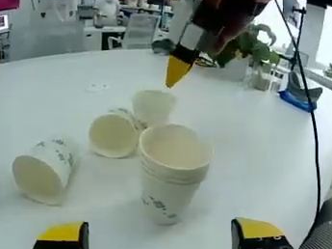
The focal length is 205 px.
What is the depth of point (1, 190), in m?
0.215
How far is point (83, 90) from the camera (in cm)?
54.0
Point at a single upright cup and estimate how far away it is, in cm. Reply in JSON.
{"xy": [153, 105], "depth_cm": 31.1}
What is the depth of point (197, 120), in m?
0.466
